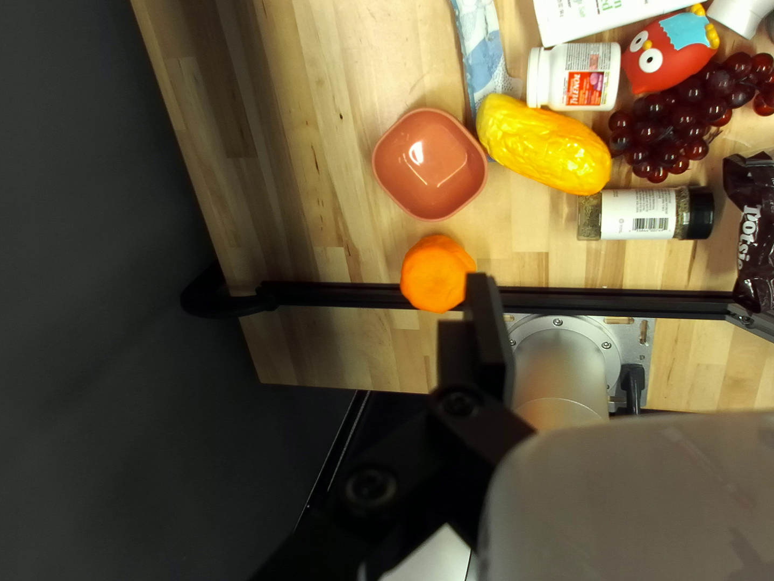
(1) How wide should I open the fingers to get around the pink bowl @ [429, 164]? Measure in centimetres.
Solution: about 9.3 centimetres
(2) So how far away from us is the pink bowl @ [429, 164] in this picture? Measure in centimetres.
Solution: about 52.0 centimetres
